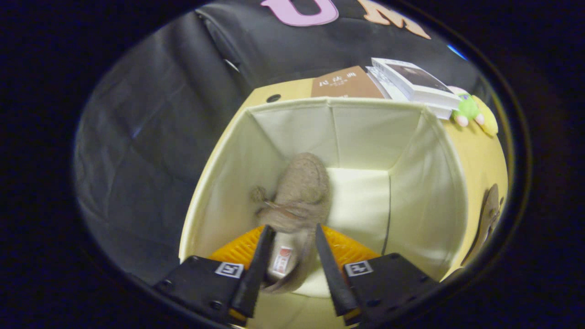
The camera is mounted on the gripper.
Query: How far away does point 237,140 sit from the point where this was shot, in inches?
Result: 6.0 inches
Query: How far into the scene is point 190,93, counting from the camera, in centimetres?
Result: 42.5 centimetres
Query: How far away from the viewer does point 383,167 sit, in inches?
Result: 8.2 inches
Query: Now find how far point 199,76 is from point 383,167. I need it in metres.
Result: 0.761 metres
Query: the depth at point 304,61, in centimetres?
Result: 51.3 centimetres
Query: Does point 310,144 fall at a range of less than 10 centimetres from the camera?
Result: no
